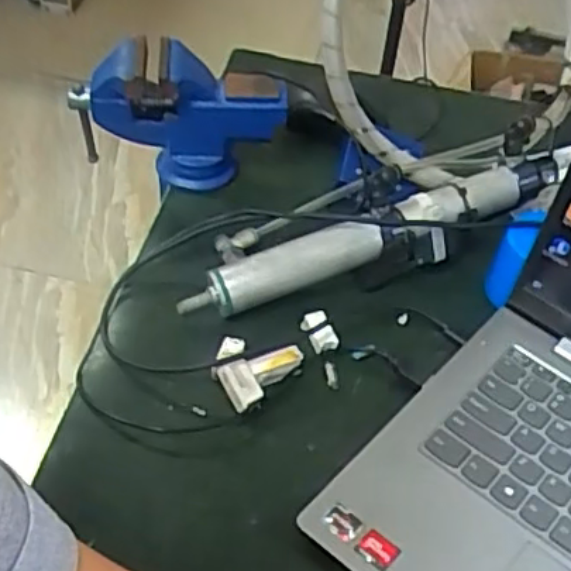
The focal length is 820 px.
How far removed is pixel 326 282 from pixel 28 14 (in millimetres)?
2494

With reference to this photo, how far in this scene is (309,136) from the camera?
682 millimetres

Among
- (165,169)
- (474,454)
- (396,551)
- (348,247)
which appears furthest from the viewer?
(165,169)

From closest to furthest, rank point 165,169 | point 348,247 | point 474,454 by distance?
point 474,454
point 348,247
point 165,169

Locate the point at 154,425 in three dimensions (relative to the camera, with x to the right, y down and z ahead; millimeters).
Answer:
(-77, 82, 476)

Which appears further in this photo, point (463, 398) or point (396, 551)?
point (463, 398)

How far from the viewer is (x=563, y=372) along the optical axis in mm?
514

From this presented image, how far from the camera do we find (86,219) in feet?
6.247

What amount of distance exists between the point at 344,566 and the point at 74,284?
52.73 inches

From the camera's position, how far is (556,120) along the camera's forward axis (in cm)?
63.4

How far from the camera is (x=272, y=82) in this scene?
1.985 ft

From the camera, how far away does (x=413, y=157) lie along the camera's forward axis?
1.960 ft

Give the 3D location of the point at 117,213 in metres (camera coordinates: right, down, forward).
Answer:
(-0.386, -0.164, 1.896)

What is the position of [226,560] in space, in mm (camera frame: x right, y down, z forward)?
(-31, 145, 420)

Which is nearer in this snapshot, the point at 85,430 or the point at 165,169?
the point at 85,430

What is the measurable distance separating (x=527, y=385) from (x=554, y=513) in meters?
0.088

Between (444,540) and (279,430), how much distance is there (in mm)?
116

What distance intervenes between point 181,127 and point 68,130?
1567 millimetres

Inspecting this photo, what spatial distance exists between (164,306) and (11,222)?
1.417 m

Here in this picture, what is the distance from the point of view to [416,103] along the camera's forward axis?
768 mm

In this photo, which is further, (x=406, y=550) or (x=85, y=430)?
(x=85, y=430)

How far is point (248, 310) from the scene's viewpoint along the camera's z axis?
53.9 centimetres

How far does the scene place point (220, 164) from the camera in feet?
2.059
